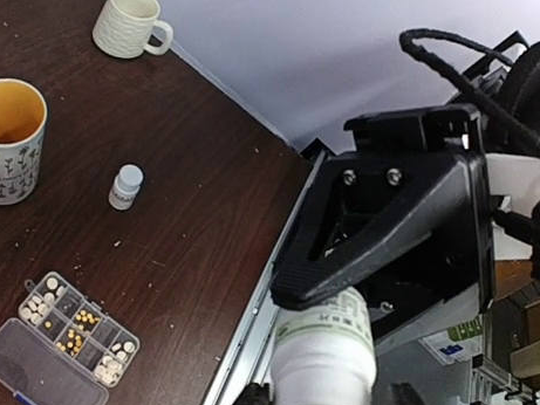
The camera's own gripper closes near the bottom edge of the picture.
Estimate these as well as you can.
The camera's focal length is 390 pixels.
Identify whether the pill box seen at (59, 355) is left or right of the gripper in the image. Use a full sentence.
From the hand's current position, the pill box is to the left.
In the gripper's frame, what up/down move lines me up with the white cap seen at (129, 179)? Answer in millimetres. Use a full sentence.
The TCP, moving up or down in the end effector's frame to center on the white cap seen at (129, 179), needs to go 68 millimeters down.
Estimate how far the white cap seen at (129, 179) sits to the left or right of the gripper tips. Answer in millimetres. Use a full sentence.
Taken left-right from the claw, the white cap seen at (129, 179) is located 233 millimeters to the left.
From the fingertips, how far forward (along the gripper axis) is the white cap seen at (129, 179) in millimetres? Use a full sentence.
Ignoring sideways offset, the white cap seen at (129, 179) is ahead of the fingertips along the gripper's pointing direction by 326 millimeters.
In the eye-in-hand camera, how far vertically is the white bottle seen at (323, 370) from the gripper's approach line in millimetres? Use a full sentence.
In the eye-in-hand camera, the up/down gap between the gripper's aim and the white bottle seen at (323, 370) is 12 millimeters up.
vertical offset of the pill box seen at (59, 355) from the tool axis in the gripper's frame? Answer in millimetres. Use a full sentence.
For the arm to point straight at the pill box seen at (59, 355), its up/down shift in the gripper's frame is 187 millimeters down.
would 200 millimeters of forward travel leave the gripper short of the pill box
No
